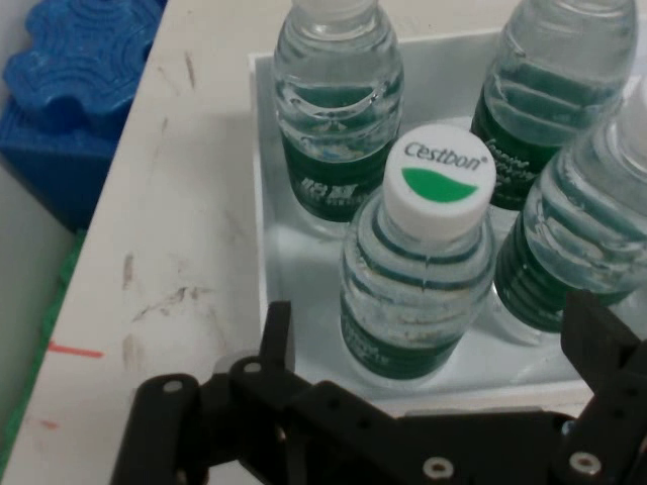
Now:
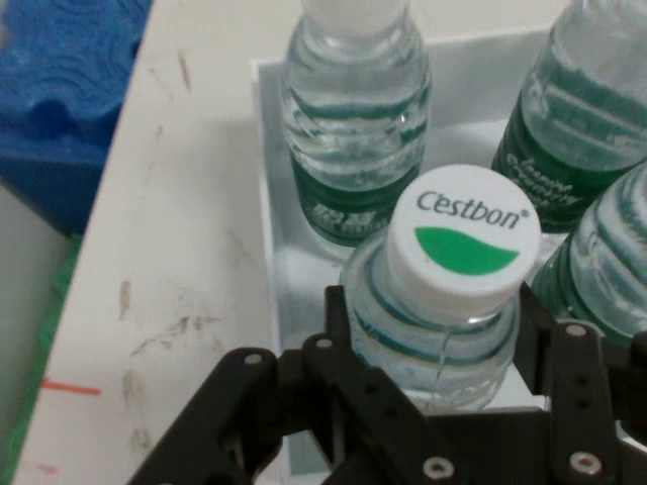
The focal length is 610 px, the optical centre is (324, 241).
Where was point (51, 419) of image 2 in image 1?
[57, 376]
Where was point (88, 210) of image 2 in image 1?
[94, 205]
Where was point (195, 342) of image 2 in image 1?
[192, 309]
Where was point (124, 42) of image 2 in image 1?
[136, 46]
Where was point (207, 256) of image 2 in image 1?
[206, 234]
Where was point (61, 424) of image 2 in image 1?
[66, 380]
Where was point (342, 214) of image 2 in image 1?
[326, 187]
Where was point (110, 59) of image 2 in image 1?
[122, 61]
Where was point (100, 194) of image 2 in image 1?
[110, 178]
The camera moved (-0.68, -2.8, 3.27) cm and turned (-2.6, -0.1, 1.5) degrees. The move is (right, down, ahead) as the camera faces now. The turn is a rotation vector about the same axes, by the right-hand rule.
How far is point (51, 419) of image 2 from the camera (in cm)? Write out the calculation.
Match in image 1: (57, 376)
Lens distortion: small
Corrected for the turn = (57, 376) rotated by (2.6, 0.1, -1.5) degrees = (64, 354)
Disparity in y = 354 - 419 = -65 px
Pixels from centre = 354 - 241 = 113 px
Depth = (focal length × move down - pixels from centre × move ahead) / disparity = (610 × (-2.8) - 113 × 3.27) / (-65) = (-1708 - 369.51) / (-65) = -2077.51 / (-65) = 32.0 cm
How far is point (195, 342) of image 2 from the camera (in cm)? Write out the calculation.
Match in image 1: (192, 309)
Lens distortion: small
Corrected for the turn = (192, 309) rotated by (2.6, 0.1, -1.5) degrees = (195, 284)
Disparity in y = 284 - 342 = -58 px
Pixels from centre = 284 - 241 = 43 px
Depth = (focal length × move down - pixels from centre × move ahead) / disparity = (610 × (-2.8) - 43 × 3.27) / (-58) = (-1708 - 140.61) / (-58) = -1848.61 / (-58) = 31.9 cm
